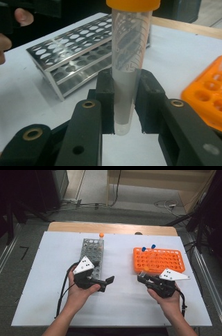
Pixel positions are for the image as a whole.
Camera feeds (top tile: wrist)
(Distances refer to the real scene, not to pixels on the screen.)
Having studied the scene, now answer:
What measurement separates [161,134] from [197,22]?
2267mm

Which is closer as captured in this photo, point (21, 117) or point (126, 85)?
point (126, 85)

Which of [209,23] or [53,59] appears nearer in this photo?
[53,59]

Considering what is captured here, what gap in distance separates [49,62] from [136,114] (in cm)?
15.9

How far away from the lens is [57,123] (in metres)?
0.24

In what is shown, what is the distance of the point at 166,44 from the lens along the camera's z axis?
0.36 m

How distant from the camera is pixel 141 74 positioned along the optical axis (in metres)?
0.09

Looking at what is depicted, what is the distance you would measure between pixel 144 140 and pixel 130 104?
0.408 feet

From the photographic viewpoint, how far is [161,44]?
0.36 meters

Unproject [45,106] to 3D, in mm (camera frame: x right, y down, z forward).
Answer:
(-118, 42, 272)

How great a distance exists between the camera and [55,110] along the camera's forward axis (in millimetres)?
261

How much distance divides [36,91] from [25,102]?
30mm

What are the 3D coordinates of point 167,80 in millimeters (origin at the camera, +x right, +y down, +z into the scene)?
(103, -6, 274)

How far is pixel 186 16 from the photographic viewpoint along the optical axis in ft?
5.24

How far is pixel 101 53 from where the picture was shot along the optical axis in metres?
0.30

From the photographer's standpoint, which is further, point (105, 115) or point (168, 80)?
point (168, 80)

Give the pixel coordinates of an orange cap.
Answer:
[133, 4]

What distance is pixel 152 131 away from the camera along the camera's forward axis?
0.08 m
